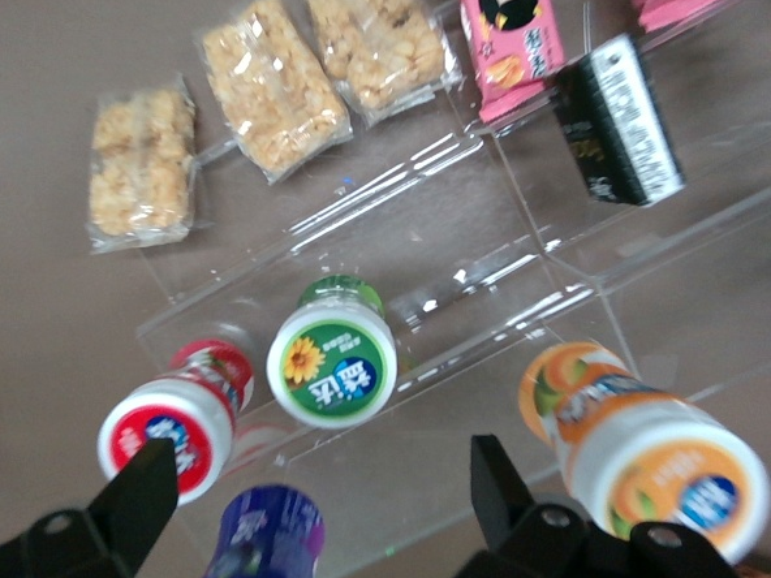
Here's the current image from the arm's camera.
1. distance gripper fingertips→the blue-lidded canister at column 271, row 540?
(A) 4.4 cm
(B) 1.3 cm
(C) 8.2 cm
(D) 2.4 cm
(C) 8.2 cm
